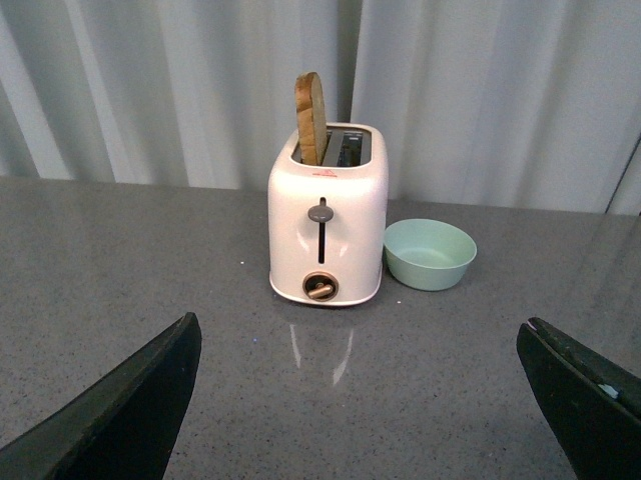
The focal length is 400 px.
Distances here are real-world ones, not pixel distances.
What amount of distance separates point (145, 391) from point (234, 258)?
0.49m

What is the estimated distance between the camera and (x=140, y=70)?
0.66 metres

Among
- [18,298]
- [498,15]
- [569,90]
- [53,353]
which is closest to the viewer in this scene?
[53,353]

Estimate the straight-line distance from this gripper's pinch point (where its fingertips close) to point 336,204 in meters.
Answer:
0.29

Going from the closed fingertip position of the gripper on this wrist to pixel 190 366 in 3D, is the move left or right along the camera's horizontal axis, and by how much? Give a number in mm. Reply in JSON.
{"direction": "left", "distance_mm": 40}

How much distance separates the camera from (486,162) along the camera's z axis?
67.8 cm

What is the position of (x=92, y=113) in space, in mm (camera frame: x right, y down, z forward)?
(-405, -236, 706)

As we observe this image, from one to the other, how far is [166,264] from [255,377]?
0.24 metres

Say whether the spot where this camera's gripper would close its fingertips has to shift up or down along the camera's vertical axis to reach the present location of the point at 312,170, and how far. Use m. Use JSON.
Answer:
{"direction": "up", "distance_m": 0.097}

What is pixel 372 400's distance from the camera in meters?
0.36

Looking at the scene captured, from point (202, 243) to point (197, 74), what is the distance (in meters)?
0.28

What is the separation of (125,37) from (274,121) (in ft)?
0.88

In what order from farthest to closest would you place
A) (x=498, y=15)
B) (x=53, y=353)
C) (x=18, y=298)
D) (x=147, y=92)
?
(x=147, y=92), (x=498, y=15), (x=18, y=298), (x=53, y=353)

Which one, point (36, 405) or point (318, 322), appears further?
point (318, 322)

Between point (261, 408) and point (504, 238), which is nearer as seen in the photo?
point (261, 408)

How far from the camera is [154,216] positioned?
66.8 centimetres

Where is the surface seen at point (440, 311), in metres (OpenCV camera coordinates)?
(0.142, 0.078, 0.471)

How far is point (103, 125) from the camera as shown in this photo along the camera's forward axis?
2.287 feet

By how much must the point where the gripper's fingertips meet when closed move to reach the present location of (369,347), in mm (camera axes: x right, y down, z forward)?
(43, 86, 319)

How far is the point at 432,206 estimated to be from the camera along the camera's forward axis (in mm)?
720

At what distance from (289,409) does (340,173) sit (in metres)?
0.23

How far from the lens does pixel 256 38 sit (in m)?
0.62

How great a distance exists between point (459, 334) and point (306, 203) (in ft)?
0.73

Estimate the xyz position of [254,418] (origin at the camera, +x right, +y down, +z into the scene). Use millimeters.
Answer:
(-57, 151, 347)

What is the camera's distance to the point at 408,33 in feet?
1.91

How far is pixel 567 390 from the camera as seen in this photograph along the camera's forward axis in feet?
0.27

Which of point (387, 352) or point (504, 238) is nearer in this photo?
point (387, 352)
